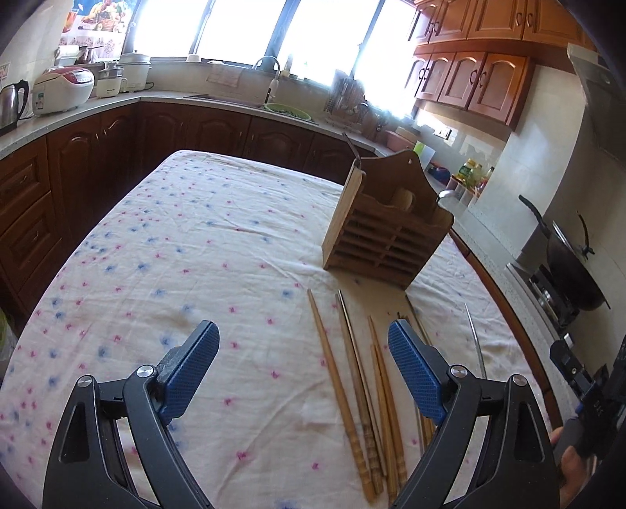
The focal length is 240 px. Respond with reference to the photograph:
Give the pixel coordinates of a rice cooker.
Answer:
(63, 88)

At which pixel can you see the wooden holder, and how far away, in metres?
[384, 243], 0.303 metres

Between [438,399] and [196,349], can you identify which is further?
[196,349]

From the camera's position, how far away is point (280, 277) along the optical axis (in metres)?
0.288

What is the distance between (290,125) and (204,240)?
3.628 feet

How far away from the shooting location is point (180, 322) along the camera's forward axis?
0.197m

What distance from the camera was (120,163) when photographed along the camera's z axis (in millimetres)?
1020

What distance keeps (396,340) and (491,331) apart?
0.413 meters

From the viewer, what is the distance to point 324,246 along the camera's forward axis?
0.351 m

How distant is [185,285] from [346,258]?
0.665ft

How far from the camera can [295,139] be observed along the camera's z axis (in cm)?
120.9

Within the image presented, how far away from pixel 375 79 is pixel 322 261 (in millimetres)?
1991

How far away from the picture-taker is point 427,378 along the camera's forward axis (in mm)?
71

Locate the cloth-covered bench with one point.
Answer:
[196,235]

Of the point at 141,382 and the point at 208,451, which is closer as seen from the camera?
the point at 141,382

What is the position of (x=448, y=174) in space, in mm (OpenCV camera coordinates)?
(903, -509, 1221)

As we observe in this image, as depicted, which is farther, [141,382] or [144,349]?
[144,349]

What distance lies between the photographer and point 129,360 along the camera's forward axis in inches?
5.88

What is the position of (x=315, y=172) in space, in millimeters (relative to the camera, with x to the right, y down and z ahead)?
(80, -492, 1339)

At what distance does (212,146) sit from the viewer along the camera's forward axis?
1.187m
